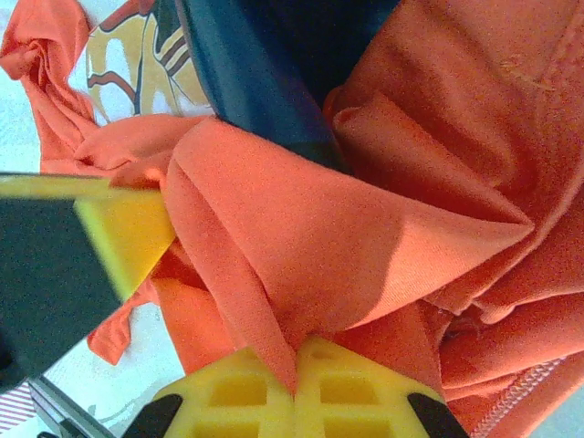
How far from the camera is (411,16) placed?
0.104 m

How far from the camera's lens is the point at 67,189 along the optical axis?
0.115 m

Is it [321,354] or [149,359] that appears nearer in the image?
[321,354]

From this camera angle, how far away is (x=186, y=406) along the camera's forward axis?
60 mm

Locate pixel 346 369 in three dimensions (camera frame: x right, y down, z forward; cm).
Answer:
(1.2, 3.0, 7.2)

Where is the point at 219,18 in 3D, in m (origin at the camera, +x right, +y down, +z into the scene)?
(-0.019, -0.057, 0.101)

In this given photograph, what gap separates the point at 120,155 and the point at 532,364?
0.201m

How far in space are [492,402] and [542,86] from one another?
9.6 centimetres

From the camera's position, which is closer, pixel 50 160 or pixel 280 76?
pixel 280 76

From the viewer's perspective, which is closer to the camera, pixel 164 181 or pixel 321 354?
pixel 321 354

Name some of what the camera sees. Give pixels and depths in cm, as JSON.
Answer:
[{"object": "shirt", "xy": [365, 228], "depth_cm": 8.1}]

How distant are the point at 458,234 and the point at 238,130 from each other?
0.060 m

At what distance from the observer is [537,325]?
10.0 cm

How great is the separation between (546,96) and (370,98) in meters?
0.046

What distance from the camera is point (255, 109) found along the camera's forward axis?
3.87 inches

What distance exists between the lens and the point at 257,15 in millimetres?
104

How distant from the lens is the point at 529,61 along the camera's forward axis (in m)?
0.091

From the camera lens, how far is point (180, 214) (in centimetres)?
10.0
